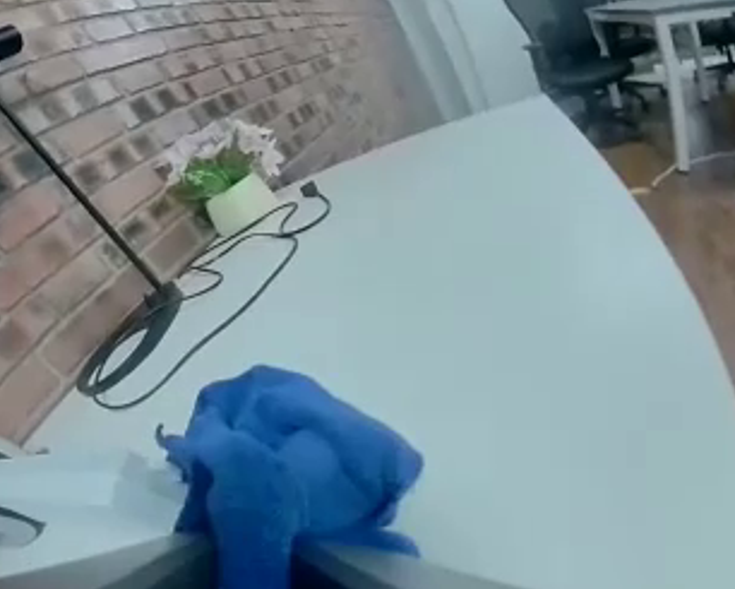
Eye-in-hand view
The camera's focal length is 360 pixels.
more distant: the point at (10, 186) or the point at (142, 87) = point at (142, 87)
farther from viewpoint the point at (570, 530) vs the point at (407, 268) = point at (407, 268)
more distant of the point at (568, 373) / the point at (404, 70) = point at (404, 70)
the point at (411, 296) depth value (cm) = 25.2
